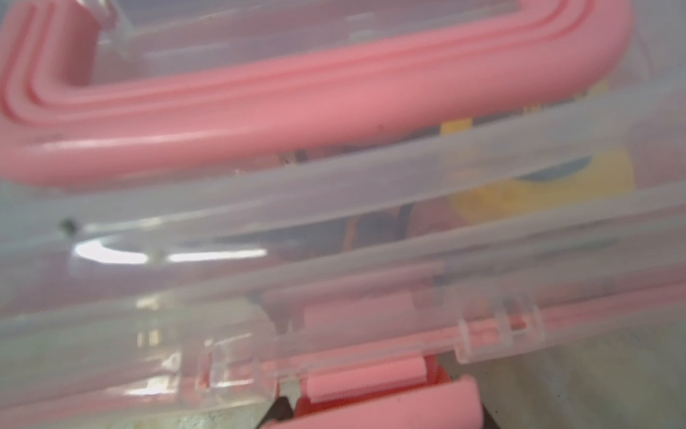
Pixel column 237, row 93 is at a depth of 53 millimetres.
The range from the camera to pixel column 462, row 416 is 68 millimetres.
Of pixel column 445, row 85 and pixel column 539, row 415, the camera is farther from pixel column 539, row 415.
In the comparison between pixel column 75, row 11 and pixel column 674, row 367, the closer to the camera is pixel column 75, row 11.
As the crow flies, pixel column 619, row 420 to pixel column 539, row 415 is 31 millimetres.
